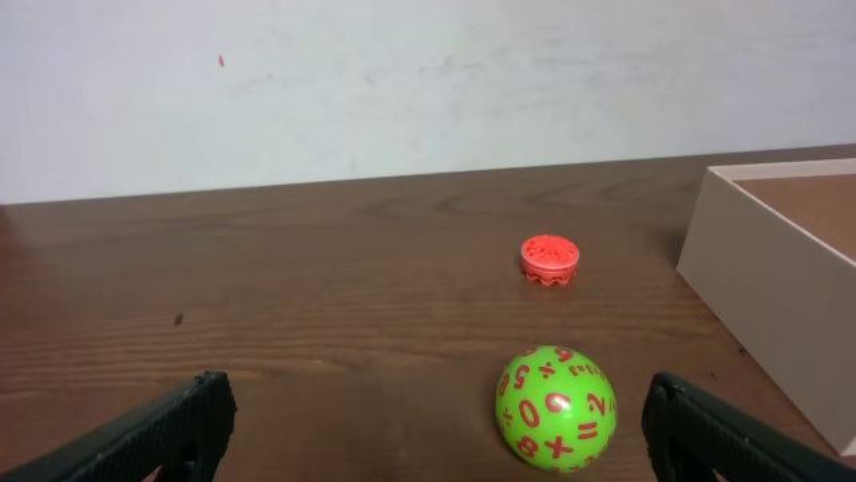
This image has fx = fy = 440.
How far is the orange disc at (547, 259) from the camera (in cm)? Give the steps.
Physical size ≈ 4.9 cm
Opposite edges: (522, 259), (578, 259)
Apparent size = 578 - 522 = 56 px
Depth = focal length × physical size / apparent size = 440 × 4.9 / 56 = 38.5 cm
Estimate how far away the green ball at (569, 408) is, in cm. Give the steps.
Physical size ≈ 6.1 cm
Opposite edges: (496, 408), (615, 408)
Apparent size = 615 - 496 = 119 px
Depth = focal length × physical size / apparent size = 440 × 6.1 / 119 = 22.6 cm
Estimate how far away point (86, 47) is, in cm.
49.7
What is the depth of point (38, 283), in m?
0.432
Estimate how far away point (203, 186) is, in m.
0.598
